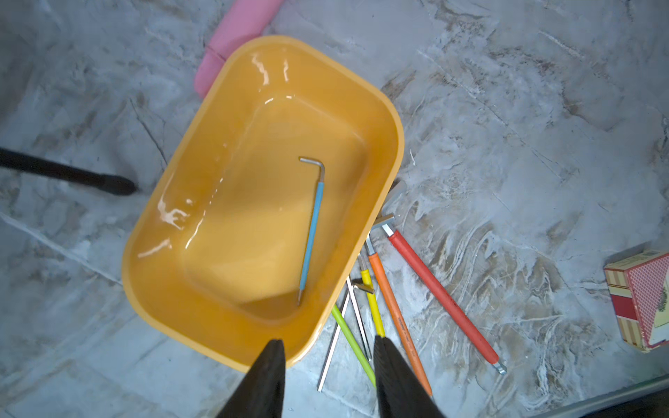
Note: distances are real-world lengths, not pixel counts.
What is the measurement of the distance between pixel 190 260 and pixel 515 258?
36.6 centimetres

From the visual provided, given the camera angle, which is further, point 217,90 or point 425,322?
point 425,322

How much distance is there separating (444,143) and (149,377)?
1.307 ft

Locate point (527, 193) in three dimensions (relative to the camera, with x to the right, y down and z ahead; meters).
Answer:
(0.236, -0.026, 0.281)

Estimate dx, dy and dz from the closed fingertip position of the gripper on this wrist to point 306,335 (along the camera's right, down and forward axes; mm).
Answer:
(-21, 46, 107)

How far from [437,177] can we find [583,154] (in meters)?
0.19

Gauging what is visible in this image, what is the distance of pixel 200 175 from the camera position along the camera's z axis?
22.2 cm

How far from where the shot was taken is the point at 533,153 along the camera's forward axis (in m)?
0.28

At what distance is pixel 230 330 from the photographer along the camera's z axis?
214 millimetres

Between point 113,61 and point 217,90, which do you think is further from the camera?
point 113,61

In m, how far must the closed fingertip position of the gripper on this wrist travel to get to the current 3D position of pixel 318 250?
0.16

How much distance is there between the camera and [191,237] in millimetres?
242

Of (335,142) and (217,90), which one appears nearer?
(217,90)

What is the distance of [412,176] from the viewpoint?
0.27 meters

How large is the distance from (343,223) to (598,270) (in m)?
0.32

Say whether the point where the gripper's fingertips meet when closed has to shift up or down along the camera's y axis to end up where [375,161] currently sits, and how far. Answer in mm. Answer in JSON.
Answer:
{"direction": "up", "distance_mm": 105}

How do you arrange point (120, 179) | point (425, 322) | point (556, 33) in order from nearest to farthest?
1. point (120, 179)
2. point (425, 322)
3. point (556, 33)

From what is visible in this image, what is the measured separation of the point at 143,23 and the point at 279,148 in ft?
0.61

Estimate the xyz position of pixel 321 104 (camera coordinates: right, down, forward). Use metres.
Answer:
(-0.010, -0.113, 0.252)

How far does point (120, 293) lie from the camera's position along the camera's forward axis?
0.787ft

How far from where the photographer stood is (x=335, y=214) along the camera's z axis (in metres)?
0.26

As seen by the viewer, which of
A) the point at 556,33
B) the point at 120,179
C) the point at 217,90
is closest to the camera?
the point at 217,90

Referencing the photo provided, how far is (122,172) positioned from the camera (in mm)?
241

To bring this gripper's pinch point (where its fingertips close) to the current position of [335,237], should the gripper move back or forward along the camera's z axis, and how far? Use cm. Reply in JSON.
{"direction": "forward", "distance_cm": 16.0}

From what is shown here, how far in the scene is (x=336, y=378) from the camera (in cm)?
25.8

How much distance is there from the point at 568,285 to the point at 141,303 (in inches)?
17.57

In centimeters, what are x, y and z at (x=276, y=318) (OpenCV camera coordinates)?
(-5.8, 10.1, 24.8)
